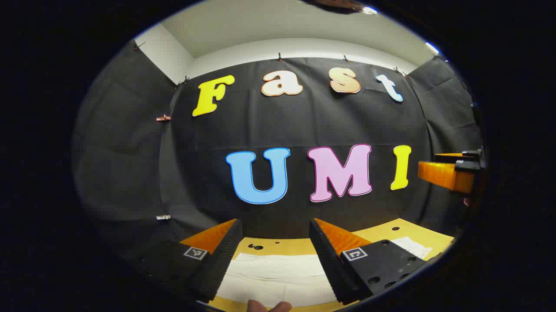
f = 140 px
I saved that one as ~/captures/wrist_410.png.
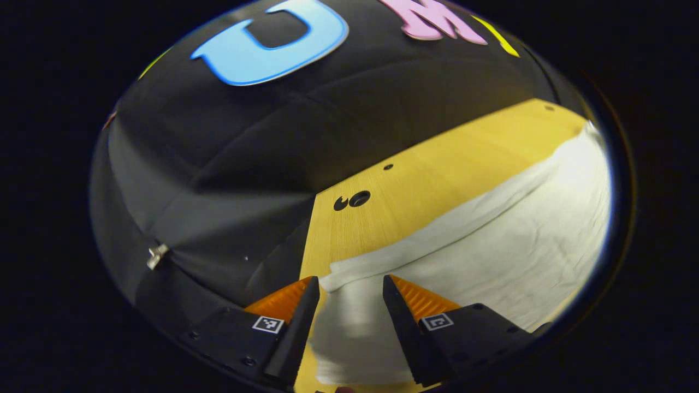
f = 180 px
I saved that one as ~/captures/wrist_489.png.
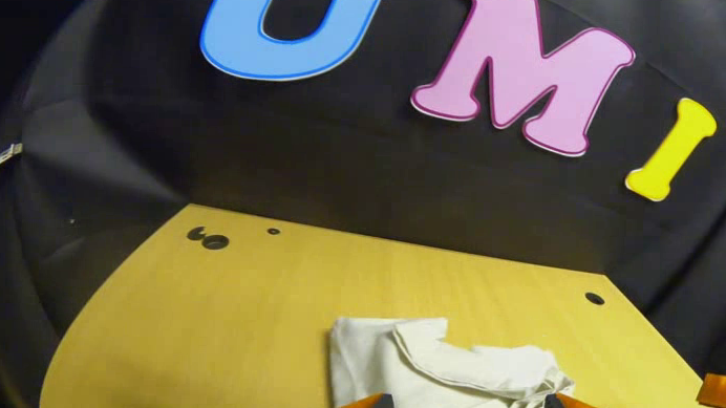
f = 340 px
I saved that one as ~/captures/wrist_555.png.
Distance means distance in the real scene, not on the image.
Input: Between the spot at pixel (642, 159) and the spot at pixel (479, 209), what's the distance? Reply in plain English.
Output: That's roughly 38.2cm.
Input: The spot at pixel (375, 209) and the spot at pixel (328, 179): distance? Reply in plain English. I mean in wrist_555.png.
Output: Just about 11.3cm.
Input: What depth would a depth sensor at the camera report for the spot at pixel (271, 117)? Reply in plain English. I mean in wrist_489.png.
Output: About 31.1cm.
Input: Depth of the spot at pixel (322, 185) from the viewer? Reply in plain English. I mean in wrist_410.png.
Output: Approximately 62.0cm.
